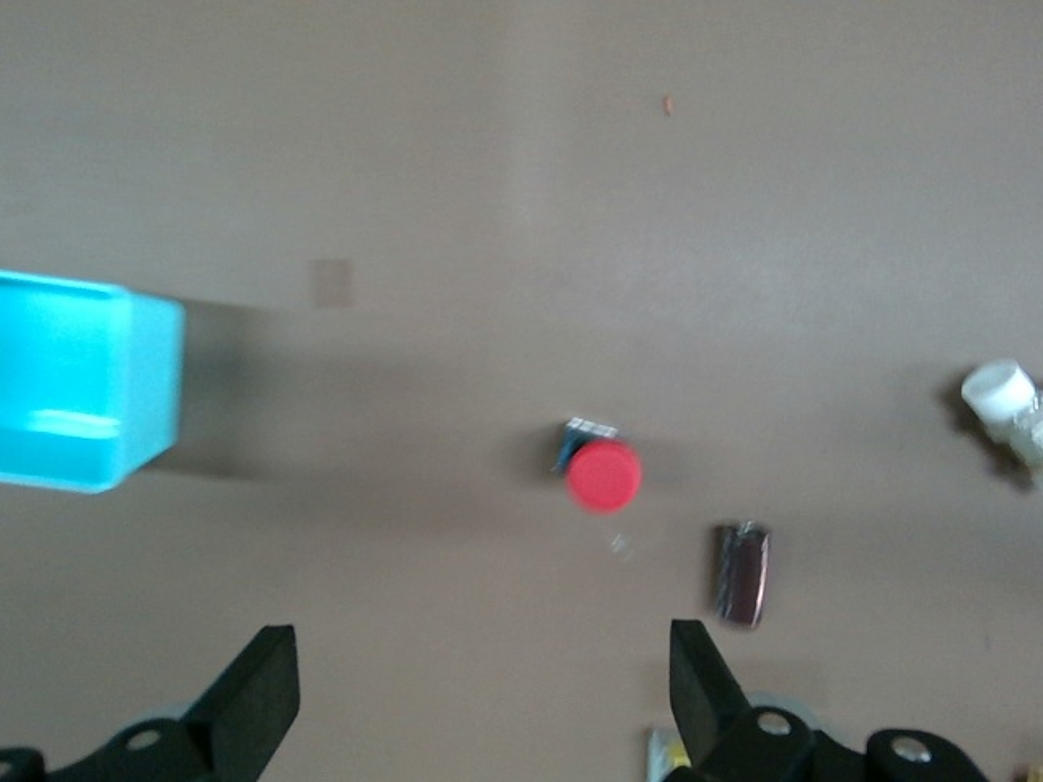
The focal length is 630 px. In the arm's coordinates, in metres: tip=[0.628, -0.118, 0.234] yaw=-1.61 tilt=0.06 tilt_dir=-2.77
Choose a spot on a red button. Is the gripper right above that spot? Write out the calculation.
Red button: pixel (603, 476)
Going straight down, the gripper lands at: (501, 442)
Gap right in the image ≈ 0.054 m
Gap up in the image ≈ -0.004 m
Image right, in the arm's axes = (cos(yaw), sin(yaw)) = (cos(-1.61), sin(-1.61)) = (-0.039, -0.999)
Image up, in the arm's axes = (-sin(yaw), cos(yaw)) = (0.999, -0.039)
Move = gap right × image right + gap up × image up = 0.054 × (-0.039, -0.999) + (-0.004) × (0.999, -0.039) = (-0.006, -0.054) m
Target = tip + move = (0.628, -0.118) + (-0.006, -0.054) = (0.622, -0.172) m
Length of the move = √((-0.006)² + (-0.054)²) = 0.054 m
Lined up (within 0.02 m)? 0.054 ≥ 0.02, so no
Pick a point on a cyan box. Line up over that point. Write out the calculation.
Cyan box: pixel (83, 382)
Going straight down, the gripper lands at: (501, 442)
Gap right in the image ≈ -0.258 m
Gap up in the image ≈ 0.044 m
Image right, in the arm's axes = (cos(yaw), sin(yaw)) = (cos(-1.61), sin(-1.61)) = (-0.039, -0.999)
Image up, in the arm's axes = (-sin(yaw), cos(yaw)) = (0.999, -0.039)
Move = gap right × image right + gap up × image up = -0.258 × (-0.039, -0.999) + 0.044 × (0.999, -0.039) = (0.054, 0.256) m
Target = tip + move = (0.628, -0.118) + (0.054, 0.256) = (0.682, 0.138) m
Length of the move = √(0.054² + 0.256²) = 0.262 m
Lined up already (within 0.02 m)? 0.262 ≥ 0.02, so no
